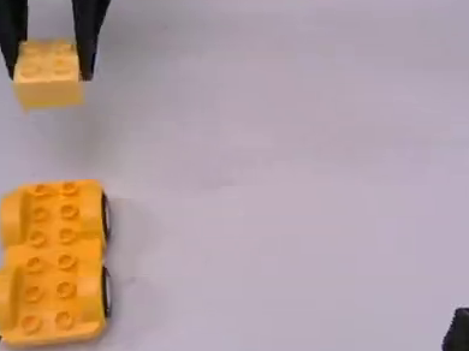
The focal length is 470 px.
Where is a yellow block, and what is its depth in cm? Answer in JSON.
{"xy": [47, 295], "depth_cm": 24.3}
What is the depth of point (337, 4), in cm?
46.5
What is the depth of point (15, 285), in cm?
23.8
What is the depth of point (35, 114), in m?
0.347
